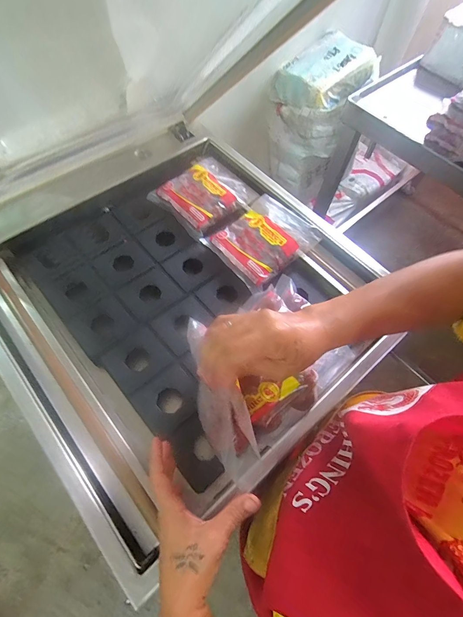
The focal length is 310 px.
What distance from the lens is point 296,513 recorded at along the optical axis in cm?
24.2

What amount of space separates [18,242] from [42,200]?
8.9cm

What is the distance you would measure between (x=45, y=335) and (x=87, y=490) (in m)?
0.24

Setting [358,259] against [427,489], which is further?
[358,259]

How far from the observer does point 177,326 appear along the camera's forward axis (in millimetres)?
508

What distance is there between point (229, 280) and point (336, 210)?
1.21 meters

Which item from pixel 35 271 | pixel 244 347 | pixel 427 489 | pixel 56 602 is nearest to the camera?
pixel 427 489

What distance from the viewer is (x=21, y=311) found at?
1.588ft

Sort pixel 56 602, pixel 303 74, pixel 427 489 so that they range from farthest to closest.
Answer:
pixel 303 74, pixel 56 602, pixel 427 489

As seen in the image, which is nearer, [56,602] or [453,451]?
[453,451]

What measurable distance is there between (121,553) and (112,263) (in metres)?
0.43

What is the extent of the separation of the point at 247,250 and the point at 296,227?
0.10 m

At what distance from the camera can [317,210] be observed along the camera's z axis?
161.6cm

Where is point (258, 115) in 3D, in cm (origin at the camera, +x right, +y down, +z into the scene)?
(11.0, -78.6, 131.0)

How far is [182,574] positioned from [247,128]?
1.51 meters

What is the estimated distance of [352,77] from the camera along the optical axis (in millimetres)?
1122

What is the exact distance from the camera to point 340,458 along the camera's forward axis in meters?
0.28

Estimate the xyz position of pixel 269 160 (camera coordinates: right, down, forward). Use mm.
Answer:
(177, -686, 1486)

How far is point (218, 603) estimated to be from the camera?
418mm

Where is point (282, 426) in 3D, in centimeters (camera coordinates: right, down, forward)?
(6.7, 15.6, 40.6)

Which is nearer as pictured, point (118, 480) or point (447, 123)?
point (118, 480)

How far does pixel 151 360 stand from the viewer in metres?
0.48

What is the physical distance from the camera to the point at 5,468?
1071mm
